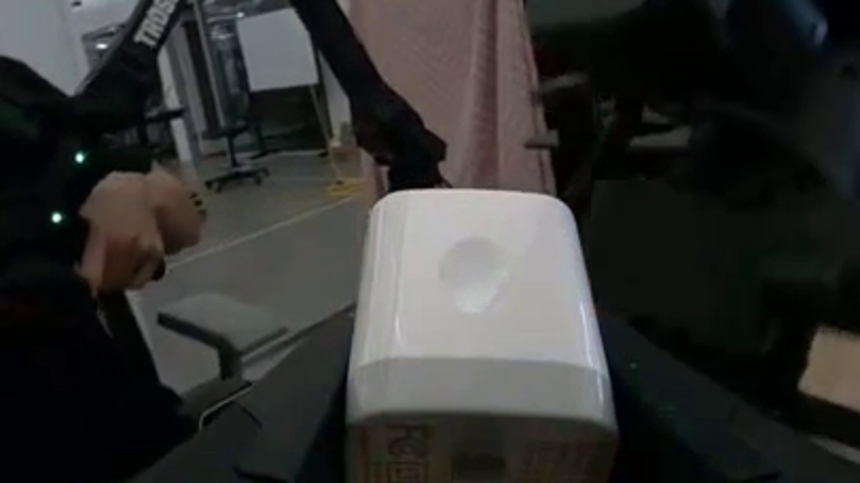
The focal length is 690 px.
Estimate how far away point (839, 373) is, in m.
0.414
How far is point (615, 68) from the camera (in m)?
0.196
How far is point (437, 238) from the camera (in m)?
0.097
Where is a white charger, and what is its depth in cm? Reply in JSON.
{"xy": [479, 390], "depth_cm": 7.9}
